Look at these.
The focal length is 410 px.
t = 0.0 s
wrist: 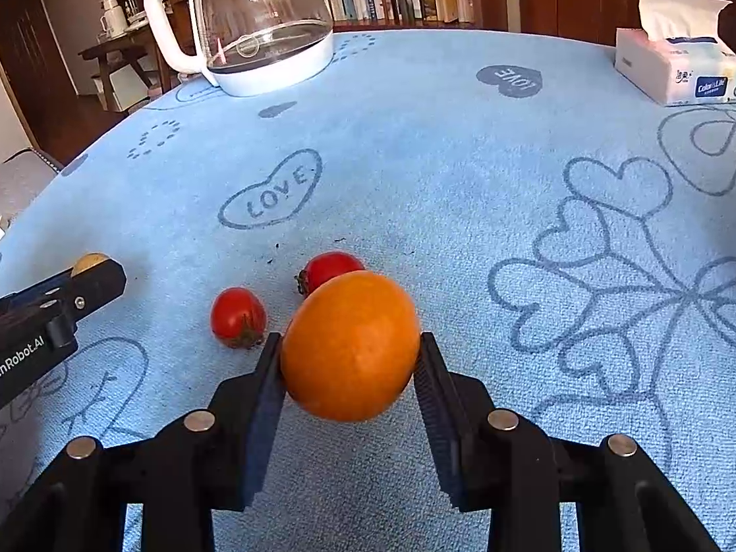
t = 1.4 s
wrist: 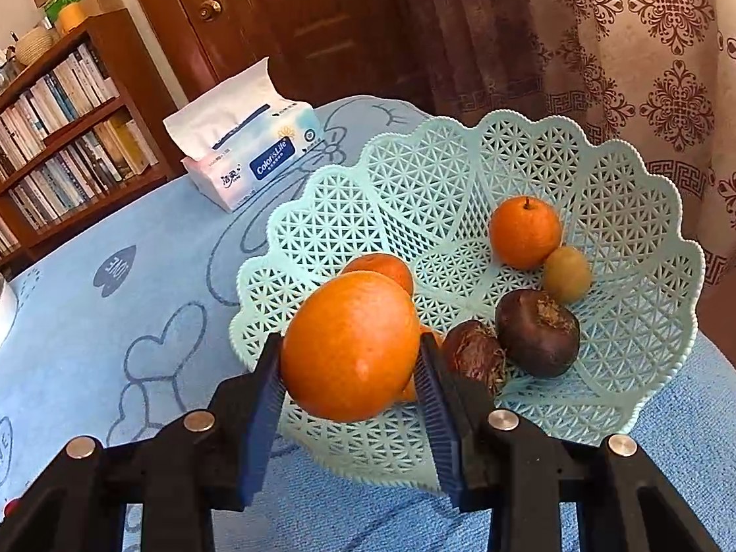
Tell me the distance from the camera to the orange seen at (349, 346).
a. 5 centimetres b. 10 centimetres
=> b
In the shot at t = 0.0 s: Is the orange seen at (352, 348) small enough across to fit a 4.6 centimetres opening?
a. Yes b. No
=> a
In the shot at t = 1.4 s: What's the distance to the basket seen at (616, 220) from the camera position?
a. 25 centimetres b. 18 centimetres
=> b
